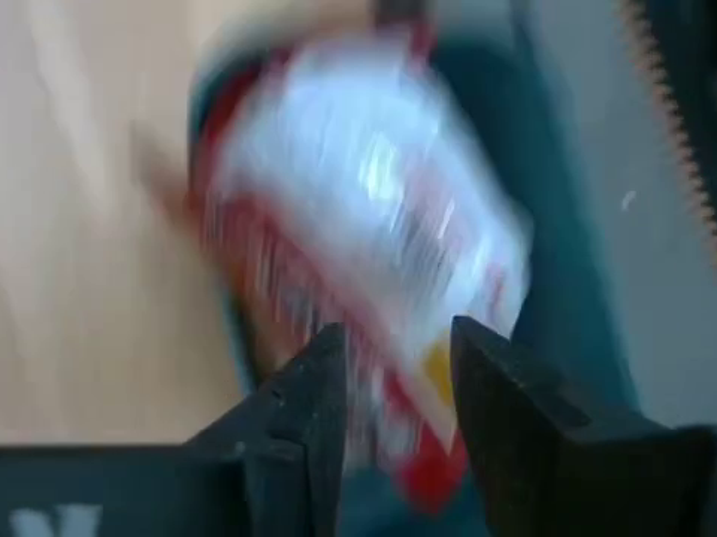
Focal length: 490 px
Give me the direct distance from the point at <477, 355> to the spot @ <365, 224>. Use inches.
around 2.3 inches
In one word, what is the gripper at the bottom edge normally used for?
Grasping
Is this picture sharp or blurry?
Very blurry
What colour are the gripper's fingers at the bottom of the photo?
Black or dark grey
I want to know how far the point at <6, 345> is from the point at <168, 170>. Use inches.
around 3.4 inches
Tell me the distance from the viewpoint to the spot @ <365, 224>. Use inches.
around 5.3 inches
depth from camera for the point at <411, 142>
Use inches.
around 5.6 inches
